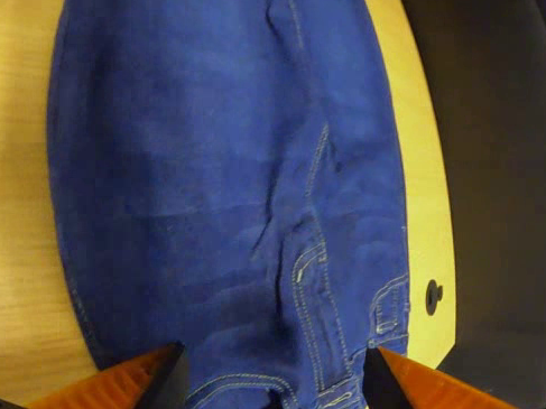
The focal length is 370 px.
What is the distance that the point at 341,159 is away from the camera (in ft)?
0.881

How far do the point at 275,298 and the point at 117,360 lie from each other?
0.097 metres

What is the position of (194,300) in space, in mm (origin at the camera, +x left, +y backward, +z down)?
(37, -162, 52)

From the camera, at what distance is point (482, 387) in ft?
1.650

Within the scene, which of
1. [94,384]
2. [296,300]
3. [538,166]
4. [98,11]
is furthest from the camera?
[538,166]

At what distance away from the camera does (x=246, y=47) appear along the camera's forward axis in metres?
0.210

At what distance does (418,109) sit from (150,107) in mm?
415

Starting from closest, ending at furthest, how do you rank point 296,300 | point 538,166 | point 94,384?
point 94,384
point 296,300
point 538,166

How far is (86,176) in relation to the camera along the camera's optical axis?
0.132 metres

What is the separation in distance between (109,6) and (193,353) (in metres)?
0.200

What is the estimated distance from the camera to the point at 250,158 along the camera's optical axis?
0.200m

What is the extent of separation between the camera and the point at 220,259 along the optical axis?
0.176 meters

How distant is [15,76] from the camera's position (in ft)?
0.363

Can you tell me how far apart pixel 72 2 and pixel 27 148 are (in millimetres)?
85

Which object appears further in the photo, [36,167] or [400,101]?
[400,101]

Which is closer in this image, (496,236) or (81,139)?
(81,139)

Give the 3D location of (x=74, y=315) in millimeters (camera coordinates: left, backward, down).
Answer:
(80, -122, 51)

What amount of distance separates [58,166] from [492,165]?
1.767 feet

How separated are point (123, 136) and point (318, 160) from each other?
13.9 centimetres

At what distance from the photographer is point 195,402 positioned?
0.484 feet

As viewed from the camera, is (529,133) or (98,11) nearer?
(98,11)

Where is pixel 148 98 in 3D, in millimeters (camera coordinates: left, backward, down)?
(59, -156, -57)

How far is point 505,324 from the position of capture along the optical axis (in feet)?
1.540
